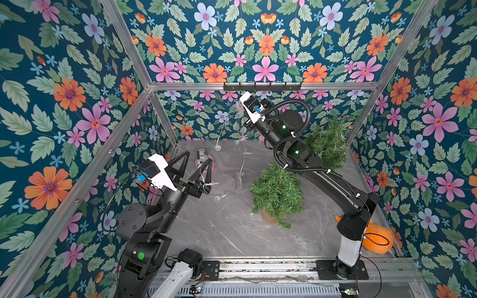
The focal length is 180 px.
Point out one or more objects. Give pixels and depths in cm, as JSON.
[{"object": "black hook rail", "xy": [239, 88], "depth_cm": 93.3}]
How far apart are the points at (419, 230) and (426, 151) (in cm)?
33.0
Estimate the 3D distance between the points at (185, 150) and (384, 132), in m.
1.149
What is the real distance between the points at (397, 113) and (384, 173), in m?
0.305
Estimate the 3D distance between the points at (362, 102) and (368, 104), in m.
0.040
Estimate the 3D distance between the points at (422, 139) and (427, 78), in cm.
23.7
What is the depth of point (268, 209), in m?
0.663
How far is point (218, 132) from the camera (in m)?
1.207
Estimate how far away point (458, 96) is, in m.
0.603
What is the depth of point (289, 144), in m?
0.485
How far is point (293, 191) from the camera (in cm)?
65.1
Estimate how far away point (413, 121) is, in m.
0.774
